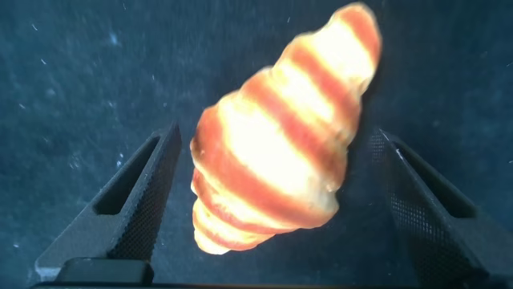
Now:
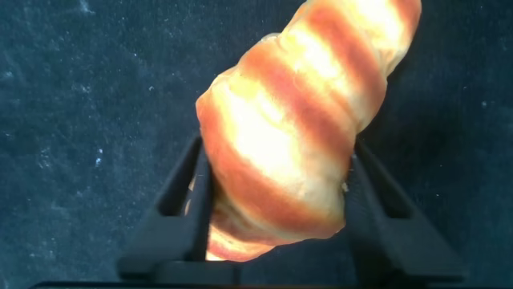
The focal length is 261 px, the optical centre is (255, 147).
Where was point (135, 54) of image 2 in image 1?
[153, 78]
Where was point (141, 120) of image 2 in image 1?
[156, 130]
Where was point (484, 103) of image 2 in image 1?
[437, 122]
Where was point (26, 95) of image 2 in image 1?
[63, 108]
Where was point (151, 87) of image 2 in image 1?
[165, 104]
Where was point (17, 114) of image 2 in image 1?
[55, 124]
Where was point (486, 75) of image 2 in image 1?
[438, 100]
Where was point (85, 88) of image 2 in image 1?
[111, 104]
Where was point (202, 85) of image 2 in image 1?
[207, 102]
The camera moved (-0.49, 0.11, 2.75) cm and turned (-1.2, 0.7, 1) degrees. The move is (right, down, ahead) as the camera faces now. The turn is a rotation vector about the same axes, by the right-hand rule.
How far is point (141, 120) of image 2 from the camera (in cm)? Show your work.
In image 1: (156, 130)
Lens distortion: small
Corrected for the turn = (156, 130) rotated by (1.2, -0.7, -1) degrees = (152, 126)
Shift in x = 152 - 141 = 11 px
Pixels from centre = 152 - 255 = -103 px
Depth = (focal length * move right - pixels from centre * move ahead) / shift = (261 * (-0.49) - (-103) * 2.75) / 11 = (-127.89 - (-283.25)) / 11 = 155.36 / 11 = 14.1 cm
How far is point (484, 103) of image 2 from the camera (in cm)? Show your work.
In image 1: (437, 122)
Lens distortion: small
Corrected for the turn = (437, 122) rotated by (1.2, -0.7, -1) degrees = (432, 114)
Shift in x = 432 - 484 = -52 px
Pixels from centre = 432 - 255 = 177 px
Depth = (focal length * move right - pixels from centre * move ahead) / shift = (261 * (-0.49) - 177 * 2.75) / (-52) = (-127.89 - 486.75) / (-52) = -614.64 / (-52) = 11.8 cm
